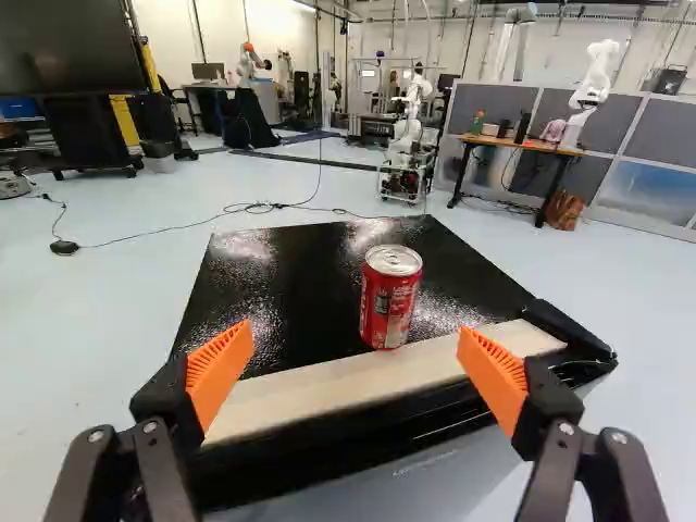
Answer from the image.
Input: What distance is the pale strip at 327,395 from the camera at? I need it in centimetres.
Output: Approximately 24.7 centimetres
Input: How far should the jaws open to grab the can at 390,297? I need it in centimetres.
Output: Approximately 5.5 centimetres
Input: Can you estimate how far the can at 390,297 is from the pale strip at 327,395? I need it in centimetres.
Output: Approximately 11.0 centimetres
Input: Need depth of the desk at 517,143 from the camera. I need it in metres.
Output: Approximately 2.469 metres
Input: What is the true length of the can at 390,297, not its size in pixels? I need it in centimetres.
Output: Approximately 11.3 centimetres
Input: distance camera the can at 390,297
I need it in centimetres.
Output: Approximately 24.1 centimetres
